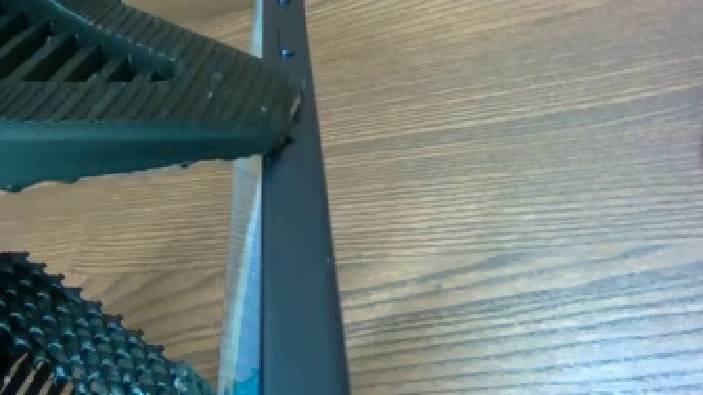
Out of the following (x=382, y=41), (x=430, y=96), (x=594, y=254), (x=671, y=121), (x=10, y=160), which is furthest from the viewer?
(x=382, y=41)

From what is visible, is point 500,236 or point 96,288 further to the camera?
point 96,288

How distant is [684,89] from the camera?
39.9cm

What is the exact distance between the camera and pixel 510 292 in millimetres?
366

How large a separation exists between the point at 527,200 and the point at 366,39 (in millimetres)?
186

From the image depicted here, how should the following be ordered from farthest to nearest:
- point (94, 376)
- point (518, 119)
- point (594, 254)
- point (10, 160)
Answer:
point (518, 119), point (594, 254), point (94, 376), point (10, 160)

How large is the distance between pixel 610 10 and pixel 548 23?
0.126 ft

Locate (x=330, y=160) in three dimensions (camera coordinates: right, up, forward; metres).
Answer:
(-0.016, 0.027, 0.443)

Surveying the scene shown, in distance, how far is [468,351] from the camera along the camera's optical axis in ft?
1.165

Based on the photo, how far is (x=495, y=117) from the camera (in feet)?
1.396

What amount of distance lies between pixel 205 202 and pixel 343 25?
0.600ft

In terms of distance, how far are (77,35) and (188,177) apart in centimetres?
40.3

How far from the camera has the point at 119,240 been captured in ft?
1.513

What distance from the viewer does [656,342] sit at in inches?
13.17

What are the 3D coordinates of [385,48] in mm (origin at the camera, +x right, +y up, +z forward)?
(25, 114, 482)

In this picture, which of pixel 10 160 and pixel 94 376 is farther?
pixel 94 376

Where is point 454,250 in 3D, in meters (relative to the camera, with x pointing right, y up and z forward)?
(0.061, -0.031, 0.387)

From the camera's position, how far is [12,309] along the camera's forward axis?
138mm

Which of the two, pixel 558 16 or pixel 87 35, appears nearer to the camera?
pixel 87 35

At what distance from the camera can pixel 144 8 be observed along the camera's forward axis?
1.831 feet

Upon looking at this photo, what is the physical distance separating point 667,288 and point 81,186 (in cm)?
42.4

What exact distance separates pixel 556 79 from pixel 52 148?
40.5 centimetres

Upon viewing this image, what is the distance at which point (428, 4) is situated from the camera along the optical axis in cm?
49.3
